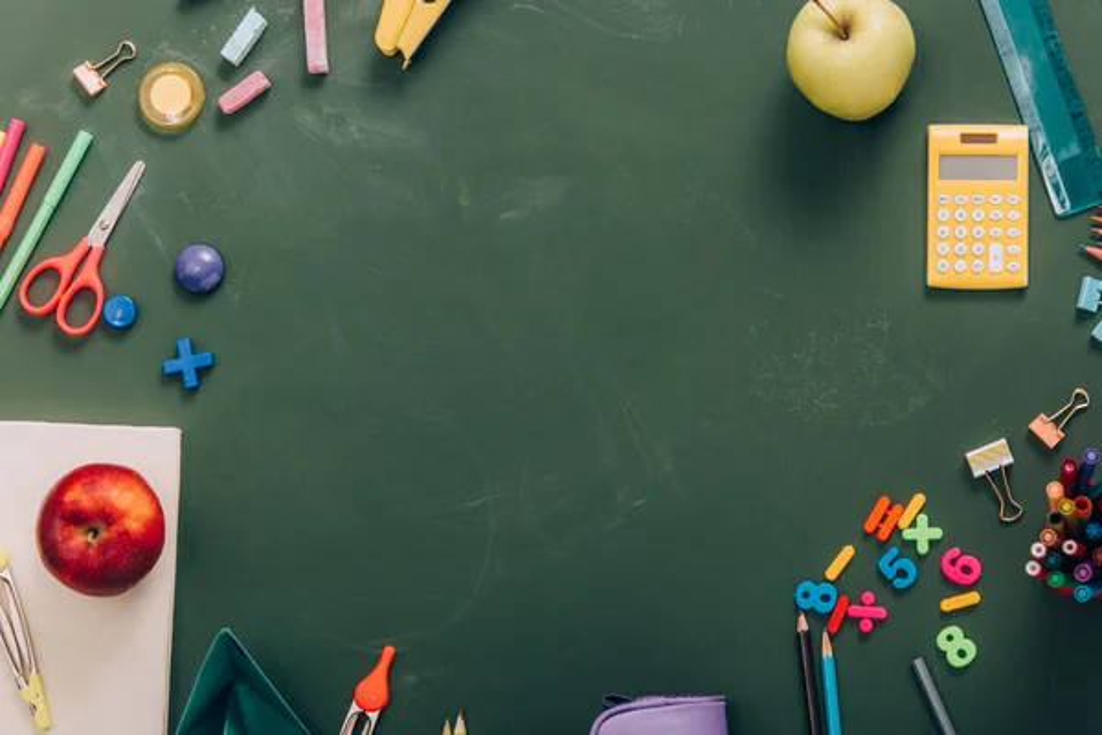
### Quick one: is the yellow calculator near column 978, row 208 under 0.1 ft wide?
No.

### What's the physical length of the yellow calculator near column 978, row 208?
Probably 0.4 ft.

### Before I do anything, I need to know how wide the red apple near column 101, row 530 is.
Roughly 0.3 ft.

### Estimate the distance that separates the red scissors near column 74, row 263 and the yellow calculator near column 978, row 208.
~2.1 ft

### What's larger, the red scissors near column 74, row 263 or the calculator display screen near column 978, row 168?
That would be the red scissors.

